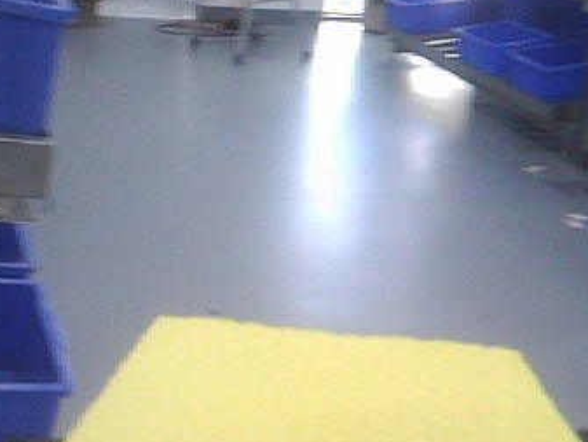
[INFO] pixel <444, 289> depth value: 293 centimetres.
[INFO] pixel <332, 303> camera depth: 281 centimetres.
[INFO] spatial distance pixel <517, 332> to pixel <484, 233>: 75 centimetres.
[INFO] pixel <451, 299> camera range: 287 centimetres.
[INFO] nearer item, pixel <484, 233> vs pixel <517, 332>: Pixel <517, 332>.
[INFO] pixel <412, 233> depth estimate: 334 centimetres.
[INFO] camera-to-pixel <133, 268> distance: 288 centimetres.
